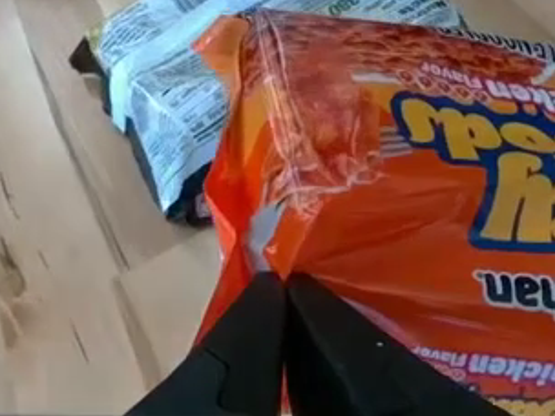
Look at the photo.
Check whether the distance from the camera to the surface at (62, 8) is below 30 inches. Return a boolean.
True

How far is the surface at (528, 55) from me, looking through this camera? Use inches.
6.3

Depth estimate for the surface at (128, 247), please. Use inches.
8.6

Give the depth of the surface at (37, 26) relative to the camera. Use inches.
12.5

Is the surface at (287, 86) nearer than 9 inches to the camera or not? Return a boolean.
True

